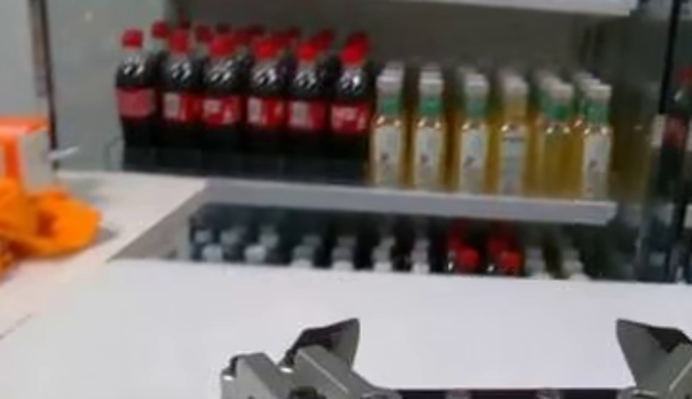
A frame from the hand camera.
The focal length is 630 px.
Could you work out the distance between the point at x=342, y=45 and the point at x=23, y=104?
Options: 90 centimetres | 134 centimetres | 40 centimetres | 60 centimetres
90 centimetres
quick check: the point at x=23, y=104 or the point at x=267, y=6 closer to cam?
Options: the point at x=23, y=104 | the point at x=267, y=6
the point at x=267, y=6
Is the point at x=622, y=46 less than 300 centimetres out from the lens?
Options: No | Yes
Yes
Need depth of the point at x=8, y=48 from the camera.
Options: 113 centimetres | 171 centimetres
171 centimetres
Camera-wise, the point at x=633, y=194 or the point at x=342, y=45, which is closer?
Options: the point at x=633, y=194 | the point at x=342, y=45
the point at x=633, y=194
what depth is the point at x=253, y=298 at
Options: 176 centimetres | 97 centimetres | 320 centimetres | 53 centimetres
53 centimetres
